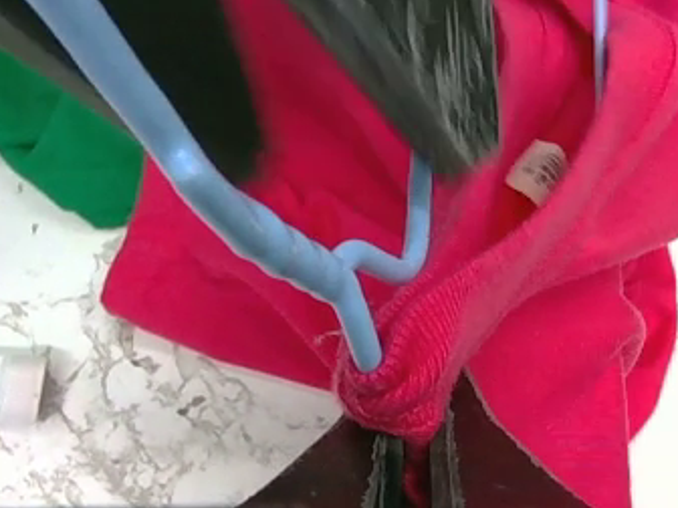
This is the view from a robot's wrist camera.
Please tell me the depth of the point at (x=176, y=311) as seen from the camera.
Around 35.2 cm
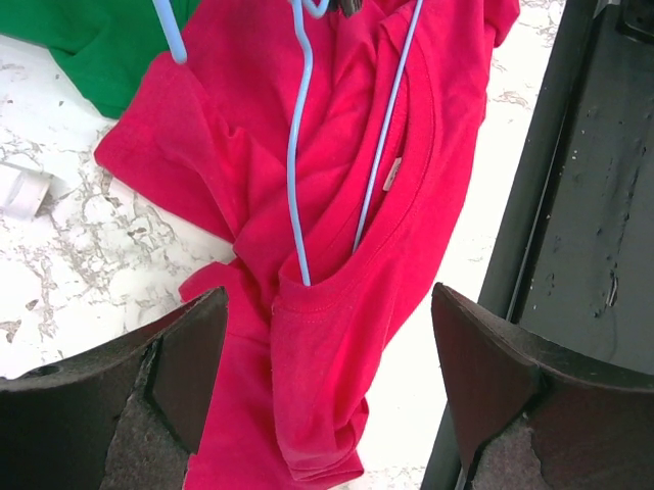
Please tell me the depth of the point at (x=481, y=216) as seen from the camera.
Around 31.9 cm
